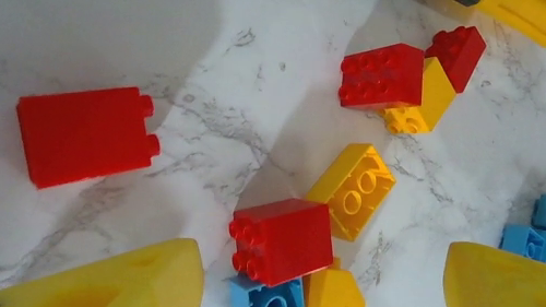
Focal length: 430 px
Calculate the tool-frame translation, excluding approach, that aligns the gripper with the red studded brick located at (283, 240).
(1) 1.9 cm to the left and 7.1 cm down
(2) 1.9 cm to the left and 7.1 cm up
1
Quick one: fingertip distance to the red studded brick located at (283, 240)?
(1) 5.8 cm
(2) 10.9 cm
2
